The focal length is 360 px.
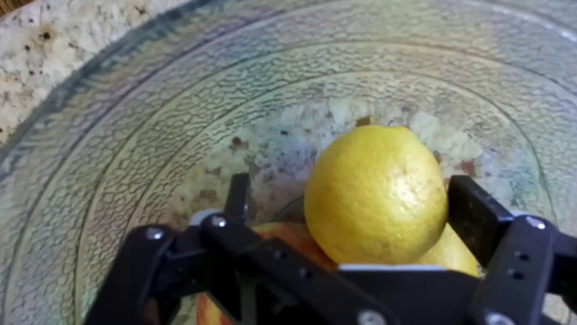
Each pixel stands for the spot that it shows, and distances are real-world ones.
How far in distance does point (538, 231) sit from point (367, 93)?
0.108 meters

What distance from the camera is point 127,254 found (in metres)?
0.097

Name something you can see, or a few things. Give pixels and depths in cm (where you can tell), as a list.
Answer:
- counter (24,79): 18.6 cm
- glass bowl (270,61)
- lemon (376,194): 13.9 cm

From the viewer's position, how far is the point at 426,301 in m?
0.087

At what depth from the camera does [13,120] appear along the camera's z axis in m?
0.192

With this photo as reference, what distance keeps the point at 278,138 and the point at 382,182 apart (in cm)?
7.8

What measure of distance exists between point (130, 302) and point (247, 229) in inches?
1.53

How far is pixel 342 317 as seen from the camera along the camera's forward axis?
0.232 feet

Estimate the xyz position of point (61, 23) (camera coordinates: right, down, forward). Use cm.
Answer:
(-11.4, -7.0, 17.9)

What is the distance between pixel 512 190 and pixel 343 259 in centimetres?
13.8

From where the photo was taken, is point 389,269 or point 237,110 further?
point 237,110

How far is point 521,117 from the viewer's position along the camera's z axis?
20.9 cm

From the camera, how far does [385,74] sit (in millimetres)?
194

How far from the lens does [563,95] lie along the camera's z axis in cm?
20.5

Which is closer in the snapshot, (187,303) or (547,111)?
(547,111)

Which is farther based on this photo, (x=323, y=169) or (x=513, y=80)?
(x=513, y=80)

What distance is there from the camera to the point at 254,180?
0.209 m

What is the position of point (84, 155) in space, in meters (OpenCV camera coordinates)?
(-0.072, -0.002, 0.125)
